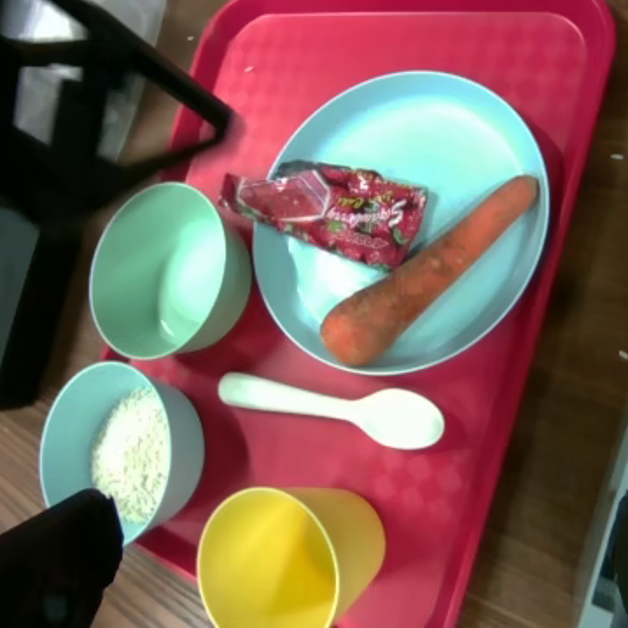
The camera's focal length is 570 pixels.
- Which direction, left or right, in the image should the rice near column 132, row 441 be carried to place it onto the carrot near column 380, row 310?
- right
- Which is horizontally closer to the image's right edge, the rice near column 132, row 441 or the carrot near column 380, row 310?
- the carrot
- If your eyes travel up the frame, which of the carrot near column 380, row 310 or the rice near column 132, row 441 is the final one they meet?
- the carrot
